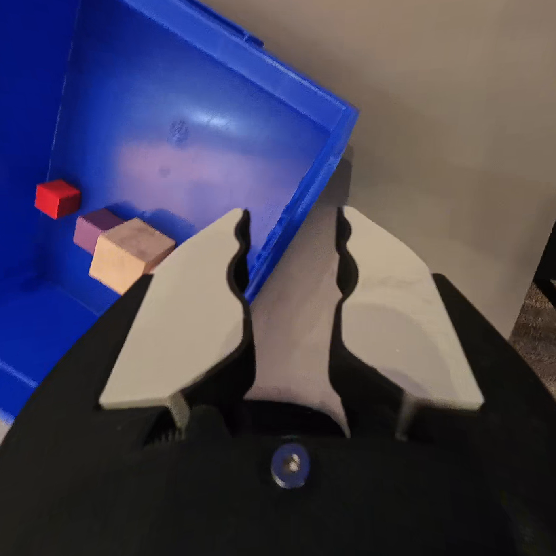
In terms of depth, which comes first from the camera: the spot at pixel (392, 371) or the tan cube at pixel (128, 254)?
spot at pixel (392, 371)

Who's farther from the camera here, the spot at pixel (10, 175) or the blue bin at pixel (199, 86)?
spot at pixel (10, 175)

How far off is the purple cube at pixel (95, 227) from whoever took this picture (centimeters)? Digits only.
24.8

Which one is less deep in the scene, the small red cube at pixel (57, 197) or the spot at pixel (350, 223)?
spot at pixel (350, 223)

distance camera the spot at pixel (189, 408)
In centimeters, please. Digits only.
6.8

